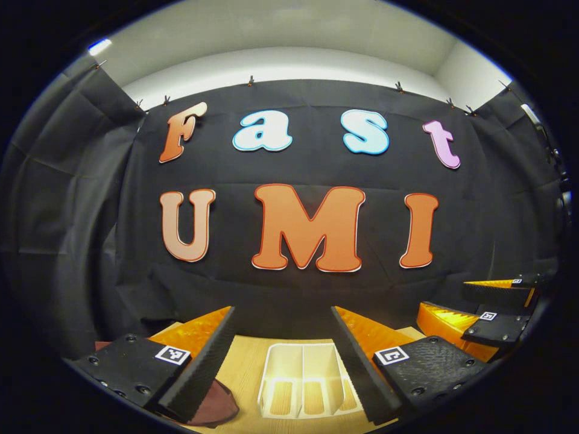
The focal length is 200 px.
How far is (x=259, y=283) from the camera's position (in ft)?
2.055

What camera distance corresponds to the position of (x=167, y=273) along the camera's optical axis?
679 millimetres

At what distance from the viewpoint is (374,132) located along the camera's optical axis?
632 mm

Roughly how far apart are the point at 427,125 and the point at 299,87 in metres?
0.612

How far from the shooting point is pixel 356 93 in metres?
0.663

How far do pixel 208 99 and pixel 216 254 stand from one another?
80.6cm

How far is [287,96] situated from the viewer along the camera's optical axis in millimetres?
678

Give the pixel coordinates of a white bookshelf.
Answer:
[304,376]

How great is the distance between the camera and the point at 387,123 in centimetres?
63.3

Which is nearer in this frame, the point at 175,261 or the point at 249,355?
the point at 249,355

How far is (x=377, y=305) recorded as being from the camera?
0.585 metres

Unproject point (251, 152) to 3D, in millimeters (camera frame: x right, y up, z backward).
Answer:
(-138, 267, -660)

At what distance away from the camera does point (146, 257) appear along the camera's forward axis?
0.703 metres

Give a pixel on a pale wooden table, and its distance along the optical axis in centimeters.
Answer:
[246,361], 48.3 centimeters

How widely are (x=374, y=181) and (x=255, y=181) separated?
1.357ft

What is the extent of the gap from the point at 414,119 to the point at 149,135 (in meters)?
1.308

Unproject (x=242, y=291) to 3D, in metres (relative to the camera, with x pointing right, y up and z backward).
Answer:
(-0.167, -0.305, -0.634)
